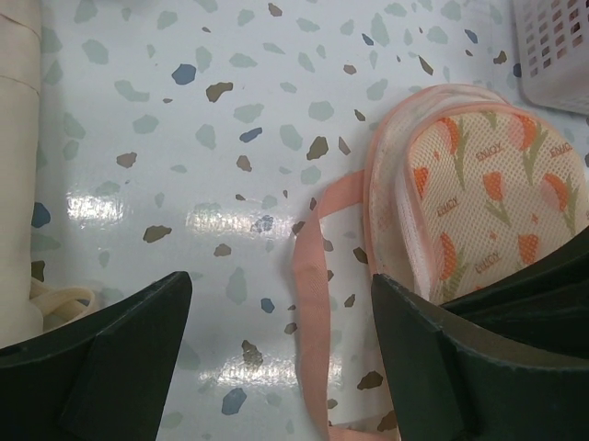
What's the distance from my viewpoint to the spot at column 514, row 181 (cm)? 25.3 cm
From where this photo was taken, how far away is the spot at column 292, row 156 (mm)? 235 mm
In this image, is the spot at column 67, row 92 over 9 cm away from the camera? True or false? true
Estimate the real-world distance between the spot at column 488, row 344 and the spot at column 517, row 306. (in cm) 11.2 cm
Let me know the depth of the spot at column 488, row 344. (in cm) 7.8 cm
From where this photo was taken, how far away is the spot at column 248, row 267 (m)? 0.215 m
